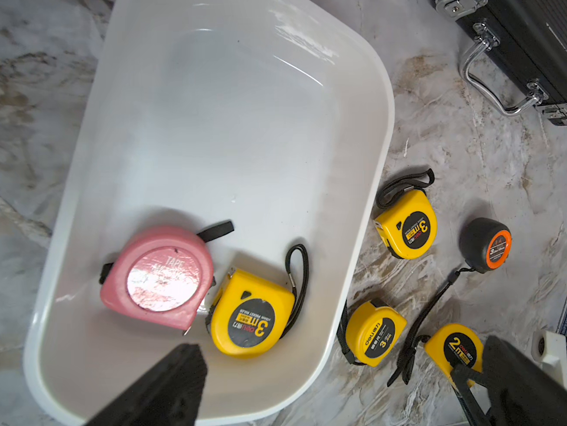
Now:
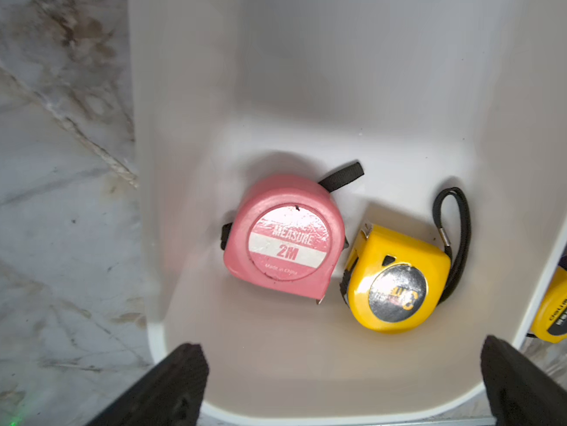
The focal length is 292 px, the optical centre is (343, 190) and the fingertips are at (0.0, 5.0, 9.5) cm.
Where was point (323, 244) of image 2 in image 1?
[194, 281]
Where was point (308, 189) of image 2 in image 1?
[187, 237]
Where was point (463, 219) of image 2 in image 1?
[304, 267]
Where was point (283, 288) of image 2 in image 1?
[153, 319]
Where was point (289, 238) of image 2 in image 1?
[165, 275]
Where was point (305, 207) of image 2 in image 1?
[183, 250]
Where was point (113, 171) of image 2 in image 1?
out of view
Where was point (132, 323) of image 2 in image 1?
out of view
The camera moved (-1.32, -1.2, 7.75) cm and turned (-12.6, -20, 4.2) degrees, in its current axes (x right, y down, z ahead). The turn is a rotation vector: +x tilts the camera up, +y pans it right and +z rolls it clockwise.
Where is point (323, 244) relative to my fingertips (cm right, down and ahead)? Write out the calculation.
Same point in image 1: (194, 281)
Lens distortion: small, but non-square pixels can throw off triangulation
Depth by eye ≈ 15.3 cm
Right of the camera ≈ -1.1 cm
Down from the camera ≈ 2.6 cm
From the fingertips = (right, down, depth) - fingertips = (-1.1, 2.6, 15.3) - (0.0, 5.0, 9.5) = (-1.1, -2.4, 5.8) cm
Would the fingertips close on that exact spot? no
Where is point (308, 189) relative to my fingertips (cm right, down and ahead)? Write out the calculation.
Same point in image 1: (187, 237)
Lens distortion: small, but non-square pixels can throw off triangulation
Depth by eye ≈ 15.1 cm
Right of the camera = (x - centre x) * depth / focal length = (308 - 343) * 15.1 / 292 = -1.8 cm
Down from the camera = (y - centre y) * depth / focal length = (189 - 190) * 15.1 / 292 = -0.1 cm
From the fingertips = (right, down, depth) - fingertips = (-1.8, -0.1, 15.1) - (0.0, 5.0, 9.5) = (-1.8, -5.1, 5.6) cm
Would the fingertips close on that exact spot? no
